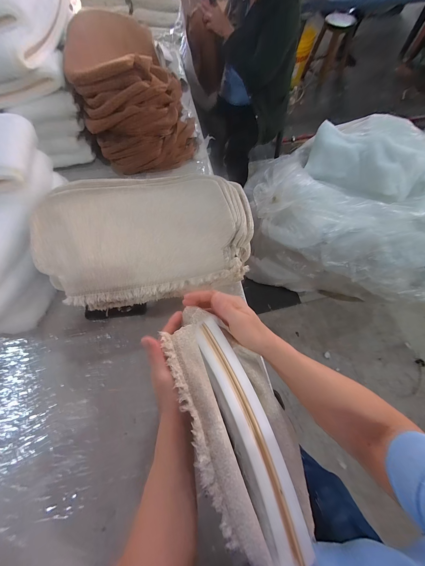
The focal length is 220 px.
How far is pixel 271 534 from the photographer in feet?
0.939

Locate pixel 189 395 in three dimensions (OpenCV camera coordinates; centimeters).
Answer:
(-3.4, 16.3, 31.9)

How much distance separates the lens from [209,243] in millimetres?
517

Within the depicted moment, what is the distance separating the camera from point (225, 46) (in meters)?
1.128

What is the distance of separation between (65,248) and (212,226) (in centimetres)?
33.4

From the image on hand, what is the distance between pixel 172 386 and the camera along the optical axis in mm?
307

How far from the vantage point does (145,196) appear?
0.569m

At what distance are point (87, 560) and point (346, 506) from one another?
0.529 meters

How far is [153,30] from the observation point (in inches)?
67.56

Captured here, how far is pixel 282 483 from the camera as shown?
0.311 meters

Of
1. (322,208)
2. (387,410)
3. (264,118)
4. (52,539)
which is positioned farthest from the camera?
(264,118)

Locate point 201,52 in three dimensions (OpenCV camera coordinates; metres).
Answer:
(-0.056, -1.127, 1.075)

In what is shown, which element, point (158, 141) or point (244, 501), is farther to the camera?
point (158, 141)

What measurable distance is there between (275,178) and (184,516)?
1.268m

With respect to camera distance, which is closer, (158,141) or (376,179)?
(158,141)

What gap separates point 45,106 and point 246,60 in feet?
3.313

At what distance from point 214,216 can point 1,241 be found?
47.6 cm

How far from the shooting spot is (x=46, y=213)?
1.640 feet

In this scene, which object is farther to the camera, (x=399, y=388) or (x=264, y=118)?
(x=264, y=118)

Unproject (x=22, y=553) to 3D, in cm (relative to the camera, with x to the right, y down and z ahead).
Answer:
(-37.7, 53.9, 43.7)

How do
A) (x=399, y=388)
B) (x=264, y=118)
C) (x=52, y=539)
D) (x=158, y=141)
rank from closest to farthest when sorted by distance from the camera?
(x=52, y=539)
(x=158, y=141)
(x=399, y=388)
(x=264, y=118)

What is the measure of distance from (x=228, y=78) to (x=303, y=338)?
1.536 m

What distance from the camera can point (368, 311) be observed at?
1.348 metres
